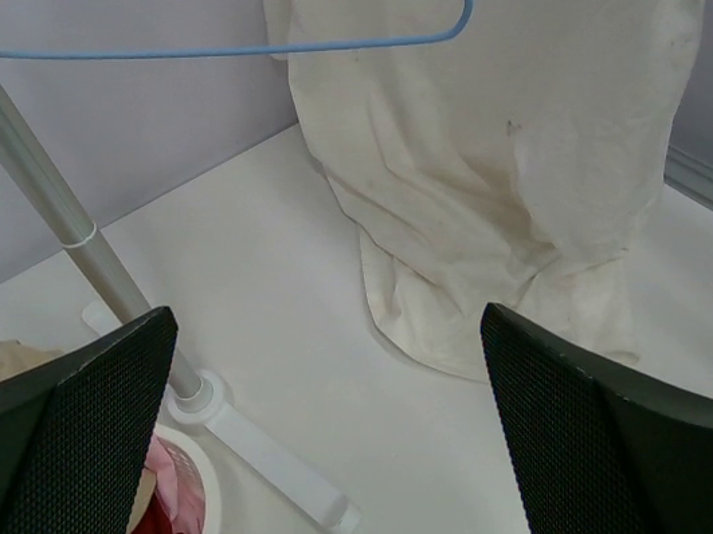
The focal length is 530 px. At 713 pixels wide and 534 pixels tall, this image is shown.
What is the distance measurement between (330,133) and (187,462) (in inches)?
15.17

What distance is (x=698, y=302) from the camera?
508 millimetres

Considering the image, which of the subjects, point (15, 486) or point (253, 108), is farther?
point (253, 108)

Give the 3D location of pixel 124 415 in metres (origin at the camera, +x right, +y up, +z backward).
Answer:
(-0.050, -0.032, -0.112)

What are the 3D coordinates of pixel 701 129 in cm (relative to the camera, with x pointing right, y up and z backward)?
(40.9, 16.4, -63.2)

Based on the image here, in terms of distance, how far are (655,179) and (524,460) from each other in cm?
34.6

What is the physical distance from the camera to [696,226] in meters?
0.560

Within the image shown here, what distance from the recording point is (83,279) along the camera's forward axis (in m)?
0.620

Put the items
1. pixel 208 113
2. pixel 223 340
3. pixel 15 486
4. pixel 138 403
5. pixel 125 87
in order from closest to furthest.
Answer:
pixel 15 486
pixel 138 403
pixel 223 340
pixel 125 87
pixel 208 113

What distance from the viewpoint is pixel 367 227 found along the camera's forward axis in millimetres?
610

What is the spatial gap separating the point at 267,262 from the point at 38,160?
1.140 ft

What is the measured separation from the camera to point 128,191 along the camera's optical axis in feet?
2.238

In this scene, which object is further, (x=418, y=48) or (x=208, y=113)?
(x=208, y=113)

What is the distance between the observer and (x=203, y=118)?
0.686 meters

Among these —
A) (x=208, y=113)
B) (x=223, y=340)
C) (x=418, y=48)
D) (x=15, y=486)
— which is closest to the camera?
(x=15, y=486)

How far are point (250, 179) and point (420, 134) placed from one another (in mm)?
251

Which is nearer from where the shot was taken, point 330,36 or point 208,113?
point 330,36

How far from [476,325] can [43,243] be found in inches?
21.34

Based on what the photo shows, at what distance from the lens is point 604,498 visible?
8.6cm

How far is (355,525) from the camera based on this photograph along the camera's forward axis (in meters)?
0.414

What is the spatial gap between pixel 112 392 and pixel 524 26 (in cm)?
44.0

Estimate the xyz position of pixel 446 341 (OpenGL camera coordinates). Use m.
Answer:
(0.086, -0.071, -0.512)

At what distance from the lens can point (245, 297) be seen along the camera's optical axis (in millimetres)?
576
